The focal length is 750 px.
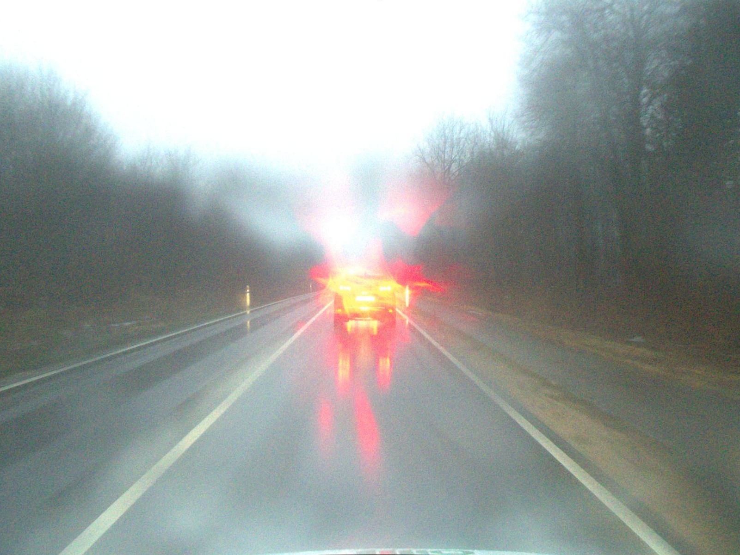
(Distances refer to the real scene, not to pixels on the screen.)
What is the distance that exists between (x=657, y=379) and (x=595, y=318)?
16460 millimetres

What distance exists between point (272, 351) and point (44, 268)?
33680mm

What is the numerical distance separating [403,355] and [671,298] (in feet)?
25.9

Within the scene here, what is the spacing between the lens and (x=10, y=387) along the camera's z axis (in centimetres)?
1037

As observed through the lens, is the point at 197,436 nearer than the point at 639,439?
Yes

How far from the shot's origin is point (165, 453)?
6401mm

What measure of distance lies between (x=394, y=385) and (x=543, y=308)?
19.2 meters

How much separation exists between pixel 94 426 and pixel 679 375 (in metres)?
9.31

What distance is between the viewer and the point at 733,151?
20.9m

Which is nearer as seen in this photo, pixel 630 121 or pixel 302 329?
pixel 302 329

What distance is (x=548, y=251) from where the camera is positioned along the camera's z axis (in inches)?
1426

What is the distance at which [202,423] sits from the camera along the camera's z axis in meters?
7.44

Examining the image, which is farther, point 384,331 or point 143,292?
point 143,292

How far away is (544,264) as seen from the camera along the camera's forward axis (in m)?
36.4

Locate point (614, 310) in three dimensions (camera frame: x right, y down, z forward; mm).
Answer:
(8381, 1069, 25465)

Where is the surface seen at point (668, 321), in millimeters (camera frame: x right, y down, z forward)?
(9072, 1276, 22667)

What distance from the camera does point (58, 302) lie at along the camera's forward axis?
25269 mm

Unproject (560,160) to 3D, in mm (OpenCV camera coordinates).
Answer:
(6909, -4033, 27022)

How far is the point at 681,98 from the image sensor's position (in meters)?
21.2

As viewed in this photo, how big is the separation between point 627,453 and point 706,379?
18.8ft

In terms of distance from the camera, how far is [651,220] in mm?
22657

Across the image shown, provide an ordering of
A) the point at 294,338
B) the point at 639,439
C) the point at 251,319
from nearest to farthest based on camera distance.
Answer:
the point at 639,439, the point at 294,338, the point at 251,319

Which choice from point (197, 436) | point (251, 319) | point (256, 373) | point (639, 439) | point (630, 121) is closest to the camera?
point (197, 436)
